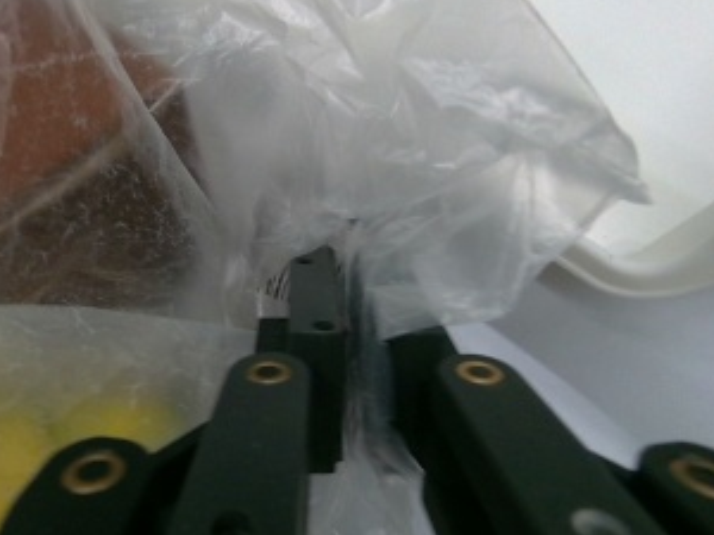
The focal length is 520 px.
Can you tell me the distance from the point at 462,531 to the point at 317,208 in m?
0.060

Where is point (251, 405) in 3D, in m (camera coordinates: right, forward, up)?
(-0.013, 0.063, -0.017)

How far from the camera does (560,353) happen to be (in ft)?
0.410

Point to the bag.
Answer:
(415, 141)

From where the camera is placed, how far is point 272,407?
0.062m

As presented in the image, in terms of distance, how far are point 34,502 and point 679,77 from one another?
0.198 m

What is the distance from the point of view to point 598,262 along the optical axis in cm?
10.9

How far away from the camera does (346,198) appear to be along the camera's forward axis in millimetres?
98

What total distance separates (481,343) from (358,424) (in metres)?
0.050

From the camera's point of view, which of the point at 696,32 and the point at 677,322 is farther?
the point at 696,32

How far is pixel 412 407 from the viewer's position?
7.7 centimetres

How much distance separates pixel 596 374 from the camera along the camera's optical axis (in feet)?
0.404

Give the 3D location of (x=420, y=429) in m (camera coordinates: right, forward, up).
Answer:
(0.009, 0.075, -0.023)

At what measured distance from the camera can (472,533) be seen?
0.210ft

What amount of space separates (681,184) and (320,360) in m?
0.125

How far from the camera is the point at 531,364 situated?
12.3 cm

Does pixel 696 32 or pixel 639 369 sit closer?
pixel 639 369

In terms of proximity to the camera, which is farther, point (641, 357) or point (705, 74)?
point (705, 74)
